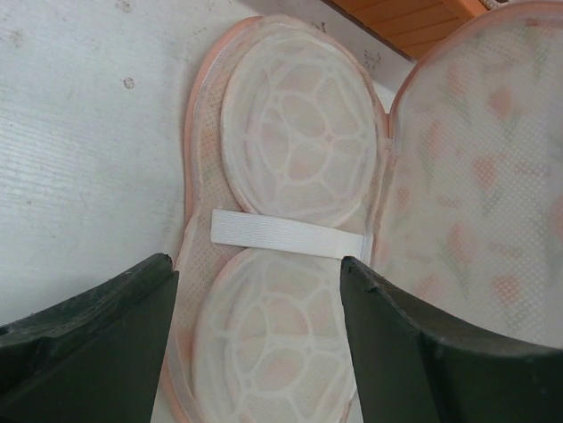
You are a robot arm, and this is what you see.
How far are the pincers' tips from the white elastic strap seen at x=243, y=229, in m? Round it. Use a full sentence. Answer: The gap from the gripper tips to the white elastic strap is around 0.12m.
